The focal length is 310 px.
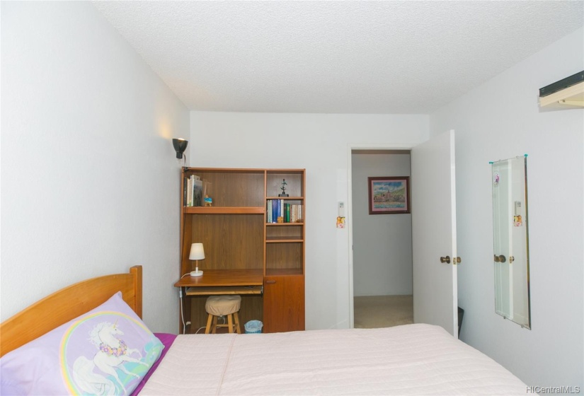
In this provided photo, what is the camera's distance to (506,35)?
1825mm

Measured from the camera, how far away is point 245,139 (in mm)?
3369

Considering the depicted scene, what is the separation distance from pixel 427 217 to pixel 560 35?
1724mm

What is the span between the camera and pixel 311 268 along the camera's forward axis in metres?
3.37

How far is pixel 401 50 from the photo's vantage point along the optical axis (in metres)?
2.01

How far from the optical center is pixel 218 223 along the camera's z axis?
327 cm

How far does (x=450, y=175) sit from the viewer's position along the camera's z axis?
2.61m

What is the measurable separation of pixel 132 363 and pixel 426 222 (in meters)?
2.79

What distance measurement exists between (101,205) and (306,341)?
131cm

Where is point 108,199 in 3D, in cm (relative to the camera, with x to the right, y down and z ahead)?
(-100, 1, 166)

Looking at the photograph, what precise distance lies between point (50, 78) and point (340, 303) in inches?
122

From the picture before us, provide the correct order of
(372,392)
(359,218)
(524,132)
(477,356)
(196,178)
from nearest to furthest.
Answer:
(372,392), (477,356), (524,132), (196,178), (359,218)

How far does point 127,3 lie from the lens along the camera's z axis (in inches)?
60.5

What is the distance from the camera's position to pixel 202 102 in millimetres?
3043

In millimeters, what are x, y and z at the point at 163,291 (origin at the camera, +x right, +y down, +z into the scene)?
(-1062, 778, 2531)

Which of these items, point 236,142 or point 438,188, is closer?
point 438,188

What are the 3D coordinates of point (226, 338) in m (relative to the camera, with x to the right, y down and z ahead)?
(-0.37, 0.79, 1.72)

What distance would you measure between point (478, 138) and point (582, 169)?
979 millimetres

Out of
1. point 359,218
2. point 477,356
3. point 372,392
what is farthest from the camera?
point 359,218

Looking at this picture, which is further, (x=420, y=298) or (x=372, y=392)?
(x=420, y=298)

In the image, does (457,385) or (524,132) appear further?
(524,132)

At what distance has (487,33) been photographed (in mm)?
1809

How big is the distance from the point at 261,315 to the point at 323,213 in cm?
130
